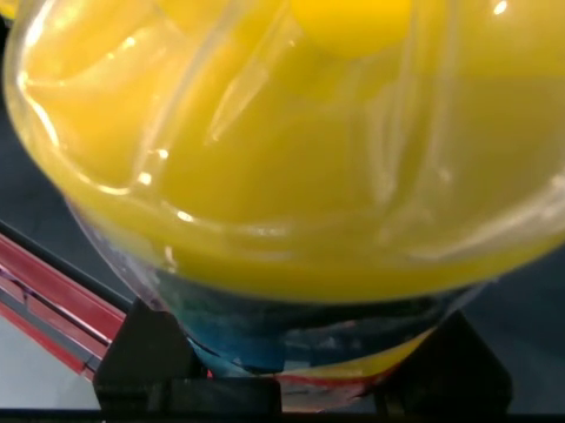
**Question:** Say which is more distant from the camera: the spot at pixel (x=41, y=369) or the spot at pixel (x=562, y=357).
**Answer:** the spot at pixel (x=41, y=369)

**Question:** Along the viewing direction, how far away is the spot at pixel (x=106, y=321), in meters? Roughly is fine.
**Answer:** 0.31 metres

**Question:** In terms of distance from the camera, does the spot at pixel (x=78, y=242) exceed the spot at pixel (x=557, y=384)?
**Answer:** yes

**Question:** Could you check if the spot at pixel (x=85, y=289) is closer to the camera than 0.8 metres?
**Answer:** yes

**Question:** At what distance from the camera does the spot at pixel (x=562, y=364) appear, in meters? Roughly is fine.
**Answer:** 0.30 metres

